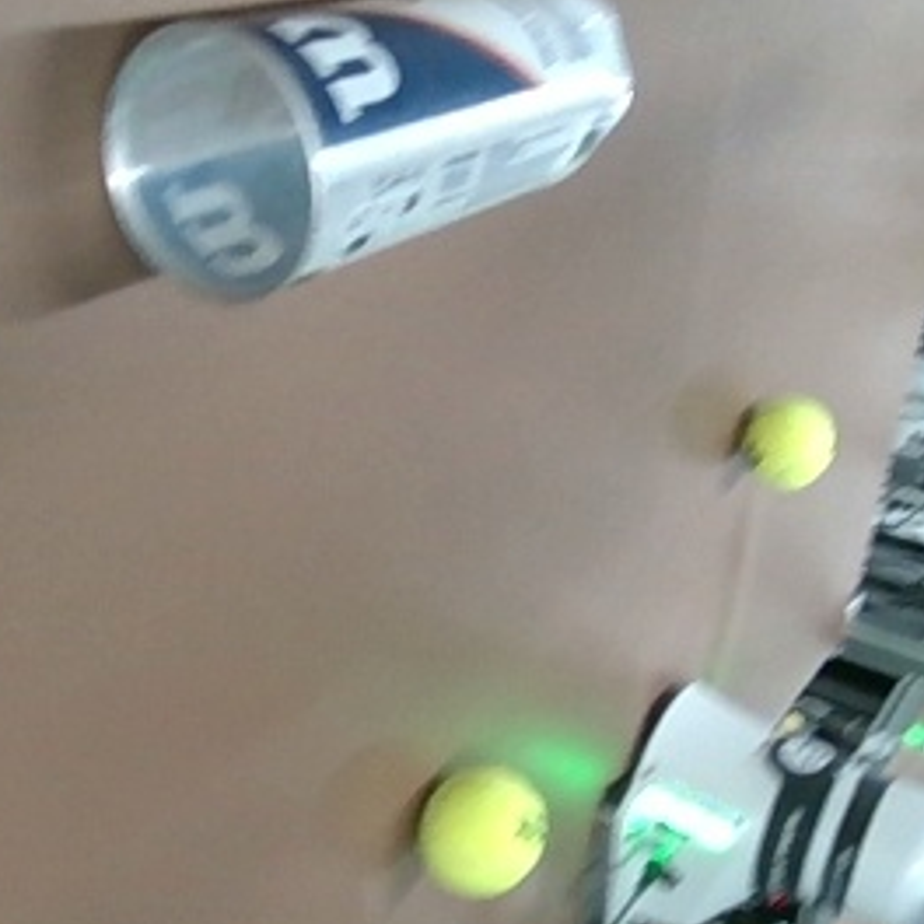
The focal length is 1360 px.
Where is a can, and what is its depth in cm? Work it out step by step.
Position in the image: (278, 145)
Endpoints: (350, 1), (385, 247)
Size in the image = sqrt((385 - 350)^2 + (247 - 1)^2) = 248 px
Actual size ≈ 7.1 cm
Distance = focal length * actual size / size in the image = 1360 * 7.1 / 248 = 38.9 cm
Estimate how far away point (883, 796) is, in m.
1.014
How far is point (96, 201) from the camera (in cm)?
39.2
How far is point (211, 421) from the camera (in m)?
0.471
